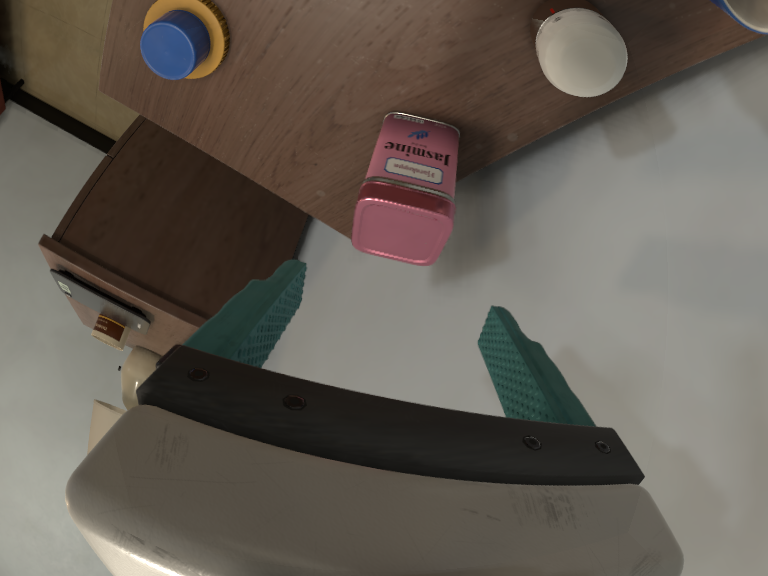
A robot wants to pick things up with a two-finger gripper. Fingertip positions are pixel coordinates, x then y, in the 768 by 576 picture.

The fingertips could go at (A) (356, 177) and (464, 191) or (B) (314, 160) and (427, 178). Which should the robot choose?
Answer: A

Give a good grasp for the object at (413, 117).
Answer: [[353, 192], [460, 208]]

